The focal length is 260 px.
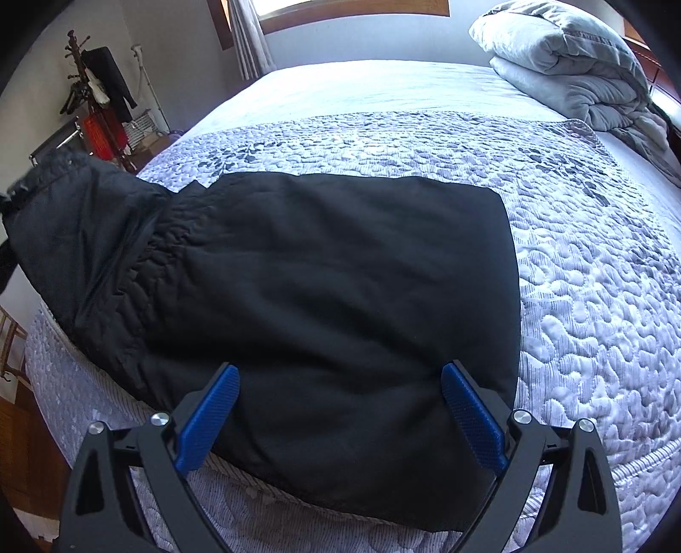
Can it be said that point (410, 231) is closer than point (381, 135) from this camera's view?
Yes

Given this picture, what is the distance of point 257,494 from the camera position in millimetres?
127

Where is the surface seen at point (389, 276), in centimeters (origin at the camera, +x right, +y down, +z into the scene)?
(2.4, -0.7, 12.8)

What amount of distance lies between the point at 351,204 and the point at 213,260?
91mm

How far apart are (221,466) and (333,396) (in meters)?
0.119

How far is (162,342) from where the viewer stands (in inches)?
5.18

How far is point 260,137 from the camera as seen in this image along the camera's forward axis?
1.545 ft

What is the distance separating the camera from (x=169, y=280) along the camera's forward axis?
145 millimetres

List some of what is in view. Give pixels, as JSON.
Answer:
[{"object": "folded grey duvet", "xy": [566, 64]}, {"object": "coat rack", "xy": [76, 52]}, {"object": "bed", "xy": [596, 306]}]

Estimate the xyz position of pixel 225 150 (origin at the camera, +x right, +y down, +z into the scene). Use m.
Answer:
(-0.240, -0.290, 0.451)

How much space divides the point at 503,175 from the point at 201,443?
0.380 metres

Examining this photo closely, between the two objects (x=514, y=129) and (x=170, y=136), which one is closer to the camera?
(x=514, y=129)

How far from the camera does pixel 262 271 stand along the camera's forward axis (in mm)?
137

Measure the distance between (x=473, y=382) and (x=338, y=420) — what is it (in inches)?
2.27

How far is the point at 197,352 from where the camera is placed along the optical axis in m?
0.127

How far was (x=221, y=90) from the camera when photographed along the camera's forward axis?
155.2cm

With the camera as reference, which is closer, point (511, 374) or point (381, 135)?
point (511, 374)

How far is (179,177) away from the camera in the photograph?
1.369 ft
